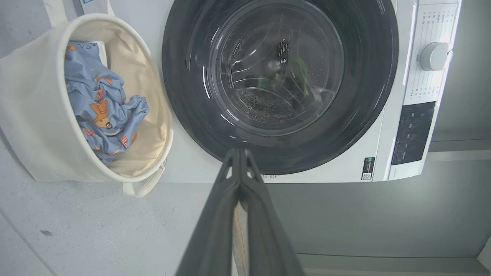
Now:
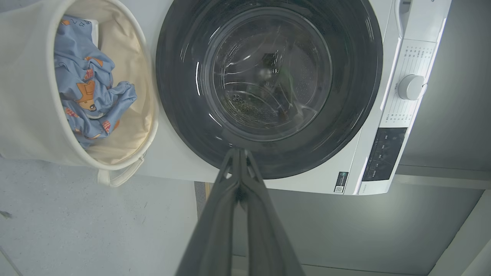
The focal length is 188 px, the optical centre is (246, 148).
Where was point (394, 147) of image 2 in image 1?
[423, 124]
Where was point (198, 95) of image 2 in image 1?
[208, 98]
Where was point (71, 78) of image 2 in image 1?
[85, 100]
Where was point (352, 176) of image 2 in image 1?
[380, 160]
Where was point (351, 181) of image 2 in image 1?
[379, 167]
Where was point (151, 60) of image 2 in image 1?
[158, 70]
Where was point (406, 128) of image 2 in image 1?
[434, 102]
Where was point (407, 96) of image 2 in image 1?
[431, 67]
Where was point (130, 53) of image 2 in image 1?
[138, 67]
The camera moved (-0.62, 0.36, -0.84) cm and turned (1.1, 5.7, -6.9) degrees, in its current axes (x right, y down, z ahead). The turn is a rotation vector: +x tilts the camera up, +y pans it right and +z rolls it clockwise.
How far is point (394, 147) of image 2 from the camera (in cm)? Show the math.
Same point in image 1: (423, 124)
Lens distortion: too large to triangulate
Depth by eye ≈ 47.6 cm
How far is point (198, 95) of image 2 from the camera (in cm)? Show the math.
Same point in image 1: (208, 98)
Lens distortion: small
Corrected for the turn = (208, 98) rotated by (-1.1, -5.7, 6.9) degrees = (195, 95)
Parallax in x = 195 - 198 = -3 px, too small to triangulate
Depth by eye ≈ 48.3 cm
